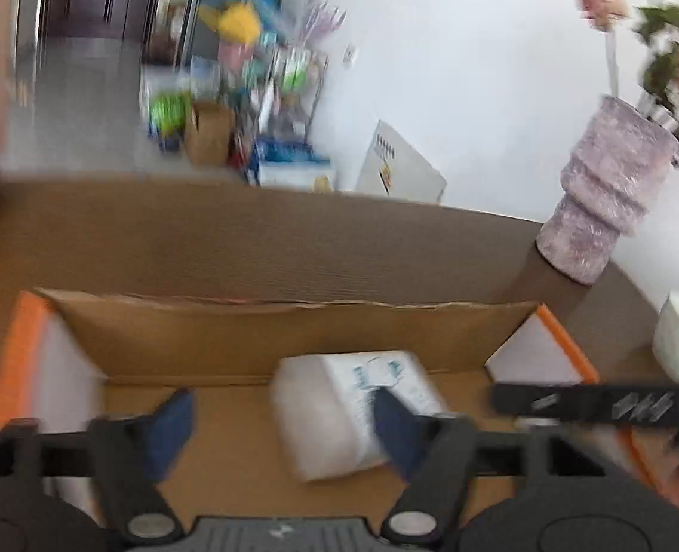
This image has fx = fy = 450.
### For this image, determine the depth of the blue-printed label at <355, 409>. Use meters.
0.216 m

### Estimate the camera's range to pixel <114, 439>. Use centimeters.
8.0 cm

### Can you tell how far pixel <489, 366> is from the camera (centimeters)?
33.3 cm

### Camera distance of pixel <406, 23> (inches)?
50.5 in

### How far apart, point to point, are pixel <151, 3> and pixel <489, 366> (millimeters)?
4431 mm

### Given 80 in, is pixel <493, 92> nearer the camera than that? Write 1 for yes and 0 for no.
1

